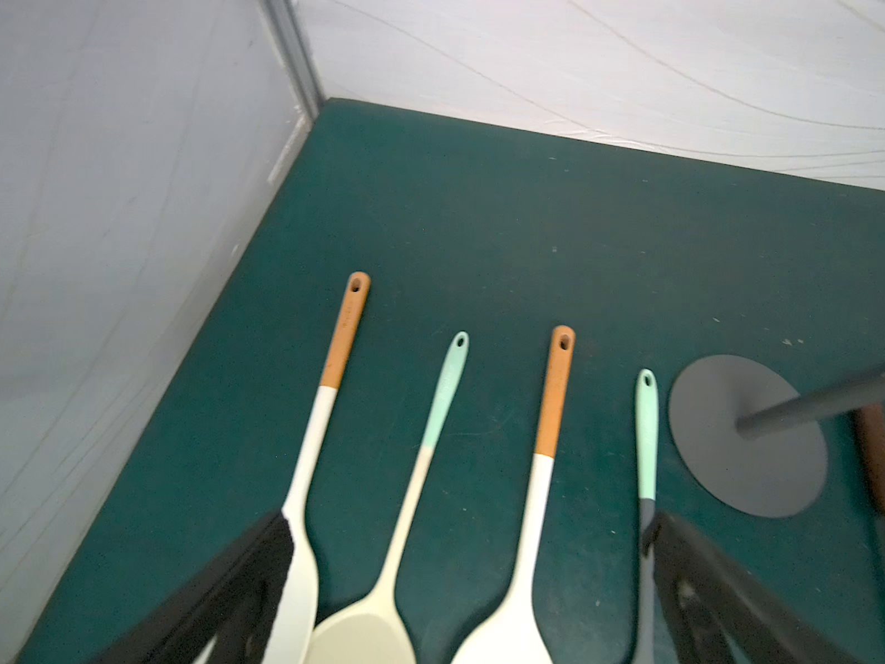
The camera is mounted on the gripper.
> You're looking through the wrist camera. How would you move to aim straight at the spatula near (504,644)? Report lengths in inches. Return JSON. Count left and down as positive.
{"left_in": -1.0, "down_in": 9.3}
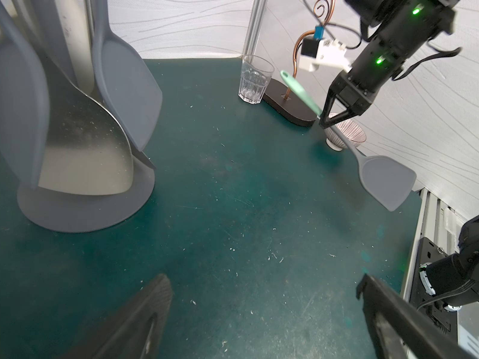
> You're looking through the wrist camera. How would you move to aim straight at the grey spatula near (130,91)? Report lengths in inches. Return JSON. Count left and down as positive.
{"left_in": 5.3, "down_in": -2.6}
